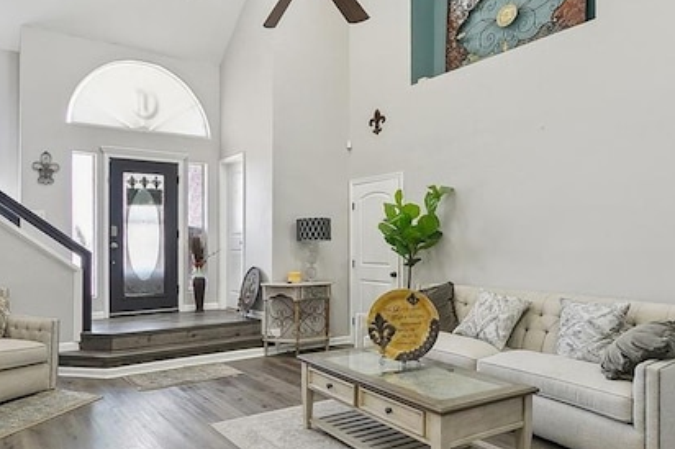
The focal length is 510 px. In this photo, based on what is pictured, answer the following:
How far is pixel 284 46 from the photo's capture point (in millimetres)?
6333

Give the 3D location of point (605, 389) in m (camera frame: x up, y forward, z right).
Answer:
(-0.94, 2.97, 1.50)

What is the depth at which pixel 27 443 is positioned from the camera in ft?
9.66

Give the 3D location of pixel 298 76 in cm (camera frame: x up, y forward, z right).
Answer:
(183, 643, -51)

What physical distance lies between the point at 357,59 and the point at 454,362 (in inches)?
166

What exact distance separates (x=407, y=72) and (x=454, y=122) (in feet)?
3.12

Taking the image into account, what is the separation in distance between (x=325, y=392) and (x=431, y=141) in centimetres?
326

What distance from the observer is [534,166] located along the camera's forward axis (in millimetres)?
4635

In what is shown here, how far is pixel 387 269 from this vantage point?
6025 millimetres

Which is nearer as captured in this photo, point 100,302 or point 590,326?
point 590,326

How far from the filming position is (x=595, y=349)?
3505mm

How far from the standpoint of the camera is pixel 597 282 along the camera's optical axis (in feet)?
13.6

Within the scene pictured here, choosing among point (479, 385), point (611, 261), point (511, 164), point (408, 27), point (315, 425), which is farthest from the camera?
point (408, 27)

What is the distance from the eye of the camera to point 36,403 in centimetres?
364

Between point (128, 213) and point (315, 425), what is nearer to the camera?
point (315, 425)

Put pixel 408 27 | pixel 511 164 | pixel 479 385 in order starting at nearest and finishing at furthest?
pixel 479 385, pixel 511 164, pixel 408 27

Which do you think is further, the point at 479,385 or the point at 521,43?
the point at 521,43

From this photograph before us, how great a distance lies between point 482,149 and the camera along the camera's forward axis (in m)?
5.05

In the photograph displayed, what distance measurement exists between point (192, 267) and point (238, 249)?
729mm

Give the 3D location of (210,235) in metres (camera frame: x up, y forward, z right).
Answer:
(-0.16, 7.14, -1.84)

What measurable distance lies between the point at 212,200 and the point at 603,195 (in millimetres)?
4928

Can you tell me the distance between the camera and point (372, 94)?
6368 millimetres

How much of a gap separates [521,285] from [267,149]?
10.9 feet
